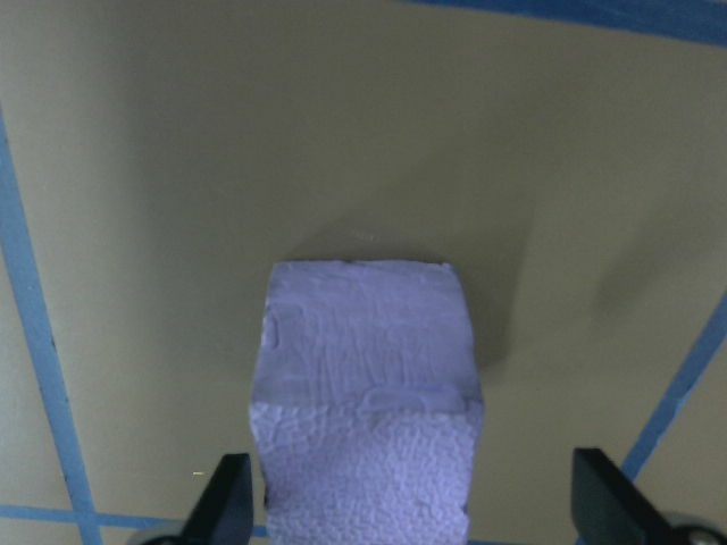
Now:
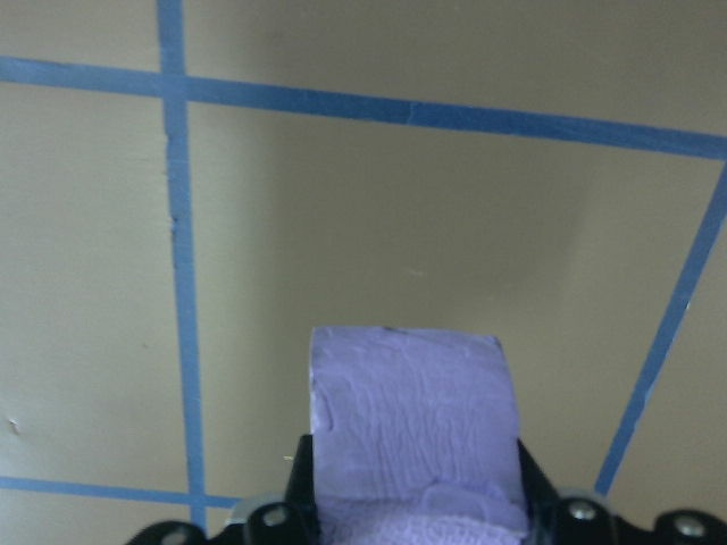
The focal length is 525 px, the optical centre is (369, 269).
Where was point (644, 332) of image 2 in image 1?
[690, 324]
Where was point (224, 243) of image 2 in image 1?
[65, 185]
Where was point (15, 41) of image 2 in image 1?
out of view
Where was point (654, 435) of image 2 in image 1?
[681, 451]
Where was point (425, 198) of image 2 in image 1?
[380, 118]
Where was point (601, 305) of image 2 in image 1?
[635, 288]
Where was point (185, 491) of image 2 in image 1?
[68, 508]
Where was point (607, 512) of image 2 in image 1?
on the gripper
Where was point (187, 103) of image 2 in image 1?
out of view
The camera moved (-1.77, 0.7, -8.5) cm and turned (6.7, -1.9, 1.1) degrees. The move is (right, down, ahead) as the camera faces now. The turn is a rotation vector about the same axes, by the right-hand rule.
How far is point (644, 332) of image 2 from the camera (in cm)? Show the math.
In image 1: (690, 324)
Lens distortion: small
Without the rotation = (690, 324) rotated by (-6.7, 1.9, -1.1) degrees = (723, 382)
Disparity in x = 723 - 644 = 79 px
Pixels from centre = 723 - 369 = 354 px
Depth = (focal length * move right - pixels from centre * move ahead) / disparity = (525 * (-1.77) - 354 * (-8.5)) / 79 = (-929.25 - (-3009)) / 79 = 2079.75 / 79 = 26.3 cm
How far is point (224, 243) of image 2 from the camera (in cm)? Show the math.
In image 1: (65, 185)
Lens distortion: small
Without the rotation = (65, 185) rotated by (-6.7, 1.9, -1.1) degrees = (90, 254)
Disparity in x = 90 - 224 = -134 px
Pixels from centre = 90 - 369 = -279 px
Depth = (focal length * move right - pixels from centre * move ahead) / disparity = (525 * (-1.77) - (-279) * (-8.5)) / (-134) = (-929.25 - 2371.5) / (-134) = -3300.75 / (-134) = 24.6 cm
